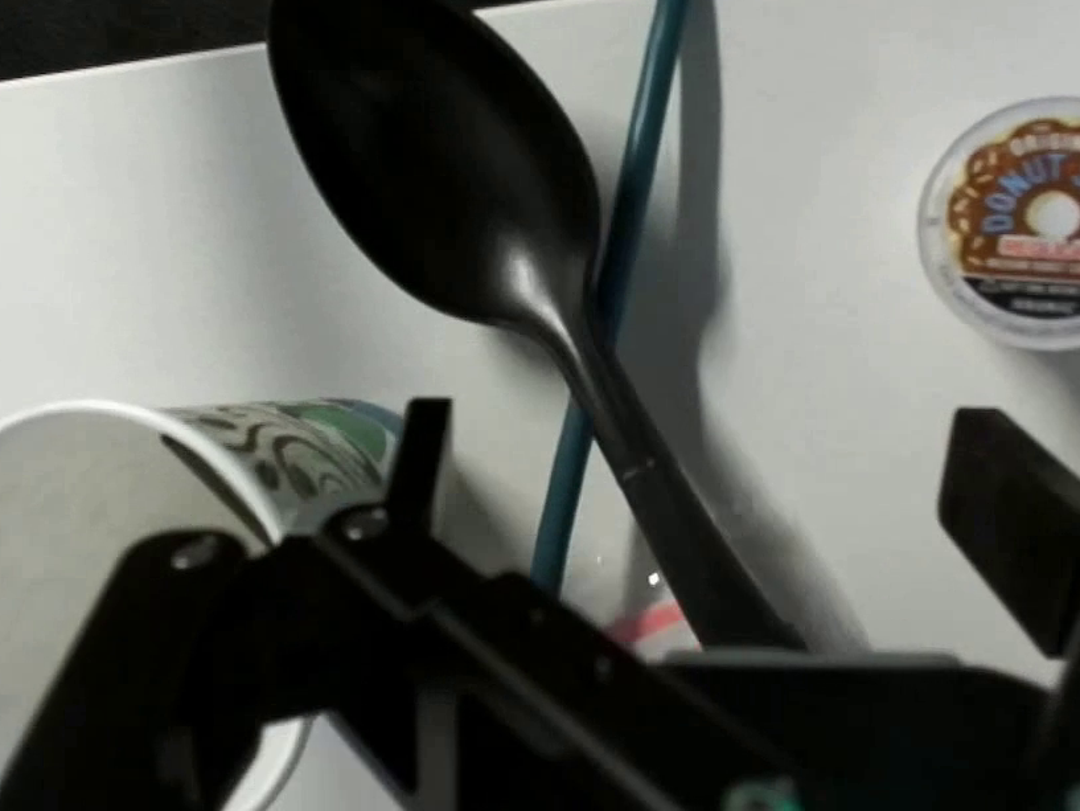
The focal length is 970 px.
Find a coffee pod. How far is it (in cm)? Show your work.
Pixel: (1052, 200)
Edge pixels: (1053, 98), (1053, 349)
Apparent size = 349 - 98 = 251 px
Actual size: about 5.0 cm
Depth = focal length * actual size / apparent size = 970 * 5.0 / 251 = 19.3 cm
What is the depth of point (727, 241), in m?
0.257
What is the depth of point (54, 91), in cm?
31.0
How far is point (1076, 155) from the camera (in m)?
0.192
